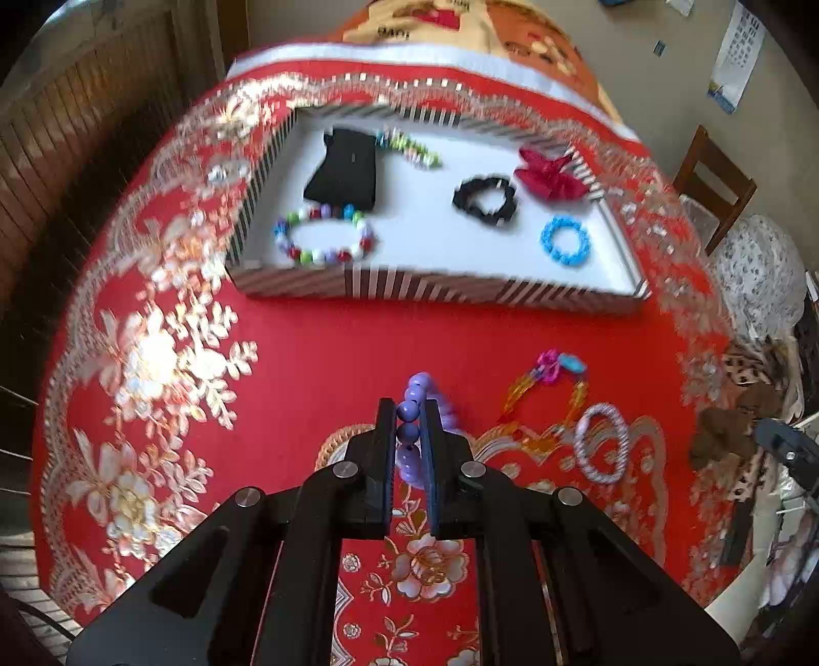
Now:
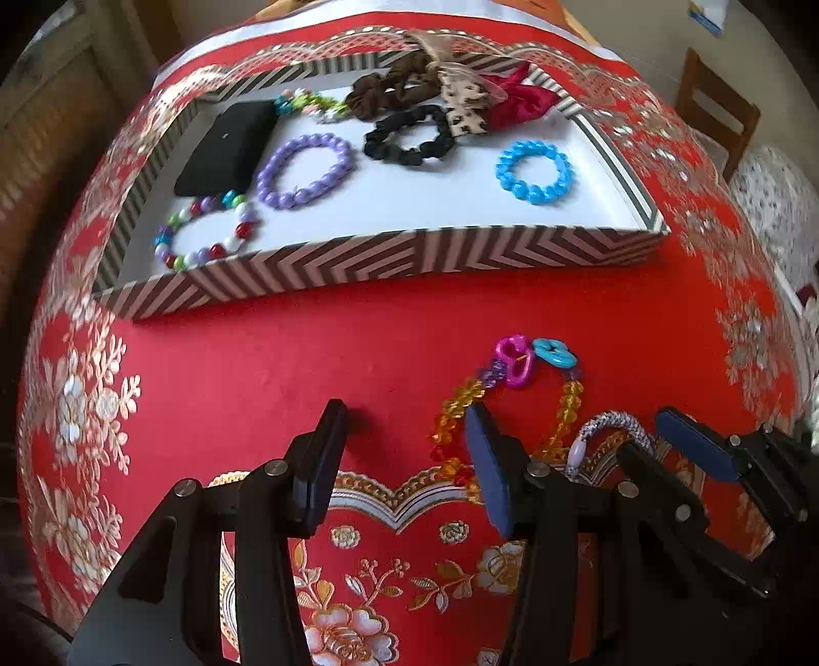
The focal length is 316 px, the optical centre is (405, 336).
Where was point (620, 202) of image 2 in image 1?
[618, 270]
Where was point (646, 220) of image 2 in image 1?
[635, 285]
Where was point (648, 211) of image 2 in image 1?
[637, 279]
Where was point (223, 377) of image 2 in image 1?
[351, 353]
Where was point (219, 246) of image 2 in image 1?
[346, 253]
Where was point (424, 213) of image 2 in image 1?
[493, 260]
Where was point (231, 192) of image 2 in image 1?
[349, 207]
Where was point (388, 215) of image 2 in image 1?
[472, 258]
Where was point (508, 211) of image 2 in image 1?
[546, 269]
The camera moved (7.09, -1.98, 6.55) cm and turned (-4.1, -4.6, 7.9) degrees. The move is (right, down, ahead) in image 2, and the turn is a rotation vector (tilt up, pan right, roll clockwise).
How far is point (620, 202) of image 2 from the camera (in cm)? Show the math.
Match in image 1: (618, 270)
Lens distortion: too large to triangulate
Depth by eye ≈ 16.3 cm
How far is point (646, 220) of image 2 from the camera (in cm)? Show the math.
Match in image 1: (635, 285)
Lens distortion: too large to triangulate
Depth by eye ≈ 14.2 cm
